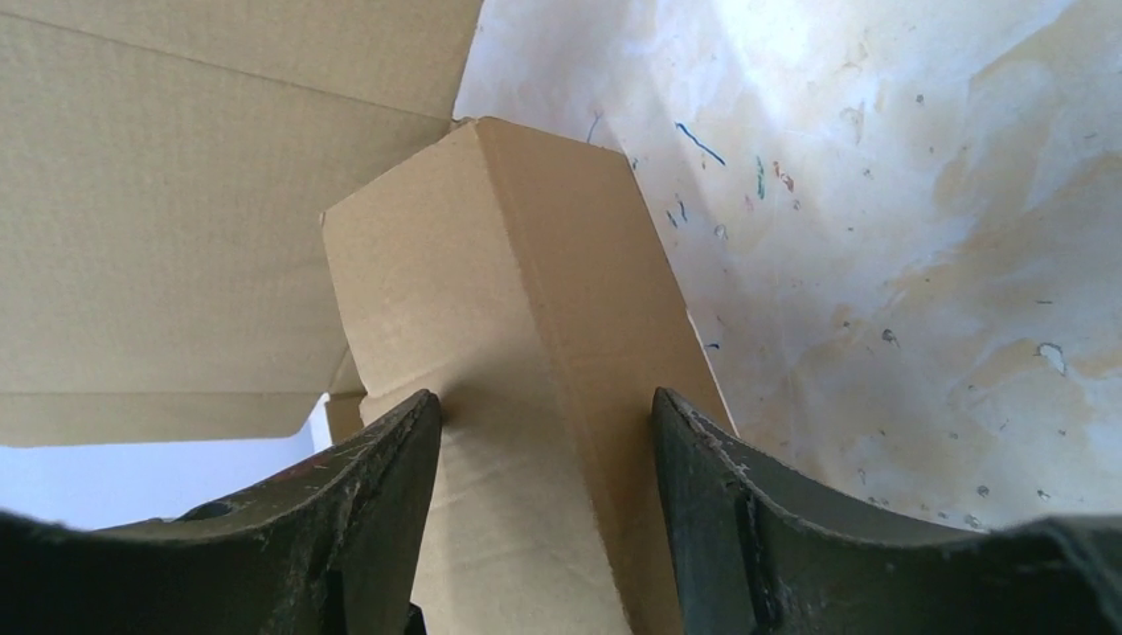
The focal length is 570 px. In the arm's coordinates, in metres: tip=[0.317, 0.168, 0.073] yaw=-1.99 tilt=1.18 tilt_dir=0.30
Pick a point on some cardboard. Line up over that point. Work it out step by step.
Cardboard: pixel (512, 307)
Where the gripper would land: (546, 400)
Gap right in the image ≈ -0.001 m
Gap up in the image ≈ 0.025 m
Image right, in the arm's axes = (cos(yaw), sin(yaw)) = (cos(-1.99), sin(-1.99)) = (-0.407, -0.913)
Image up, in the arm's axes = (-sin(yaw), cos(yaw)) = (0.913, -0.407)
Move = gap right · image right + gap up · image up = -0.001 · (-0.407, -0.913) + 0.025 · (0.913, -0.407) = (0.023, -0.009) m
Goal = tip + move = (0.317, 0.168) + (0.023, -0.009) = (0.340, 0.159) m
Length of the move = √(0.023² + (-0.009)²) = 0.025 m
Lined up before the move (within 0.02 m)? 0.025 ≥ 0.02, so no
